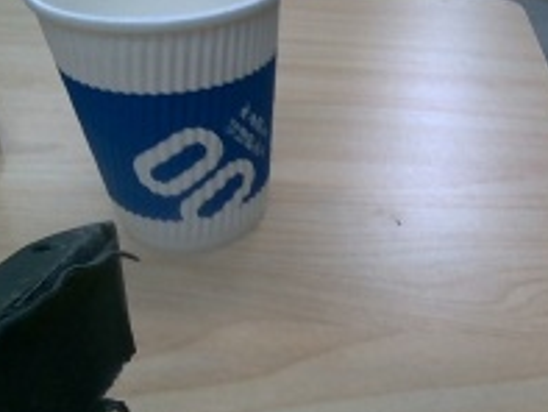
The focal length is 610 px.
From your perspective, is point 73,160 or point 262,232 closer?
point 262,232

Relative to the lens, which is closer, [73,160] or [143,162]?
[143,162]

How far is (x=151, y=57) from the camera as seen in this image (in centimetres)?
17.4

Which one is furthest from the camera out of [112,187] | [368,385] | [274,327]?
[112,187]

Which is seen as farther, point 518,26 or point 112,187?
point 518,26

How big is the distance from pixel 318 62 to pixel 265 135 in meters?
0.15

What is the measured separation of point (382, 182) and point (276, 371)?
108 mm

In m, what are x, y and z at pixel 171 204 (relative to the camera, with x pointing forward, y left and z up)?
(0.213, 0.034, 0.000)

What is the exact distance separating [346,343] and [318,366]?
12 mm

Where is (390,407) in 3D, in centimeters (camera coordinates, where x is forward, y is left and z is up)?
(17.1, -3.4, -5.8)

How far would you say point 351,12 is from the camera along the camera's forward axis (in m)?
0.42

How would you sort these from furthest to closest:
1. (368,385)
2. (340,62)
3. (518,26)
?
(518,26)
(340,62)
(368,385)

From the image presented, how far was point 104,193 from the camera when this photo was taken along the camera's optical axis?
26.3 cm

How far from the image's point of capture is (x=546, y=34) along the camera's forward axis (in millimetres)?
1994

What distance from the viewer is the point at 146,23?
0.550 ft

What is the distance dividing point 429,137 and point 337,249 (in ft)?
0.31

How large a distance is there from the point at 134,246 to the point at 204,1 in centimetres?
9.5

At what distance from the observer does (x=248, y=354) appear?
19.1 centimetres

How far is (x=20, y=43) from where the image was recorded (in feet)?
1.29

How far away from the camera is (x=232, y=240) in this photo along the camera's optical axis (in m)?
0.23

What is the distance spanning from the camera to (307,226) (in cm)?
23.9

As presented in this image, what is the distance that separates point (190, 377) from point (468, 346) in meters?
0.09

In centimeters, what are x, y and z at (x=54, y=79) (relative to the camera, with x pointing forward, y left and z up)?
(35.2, 11.7, 6.9)
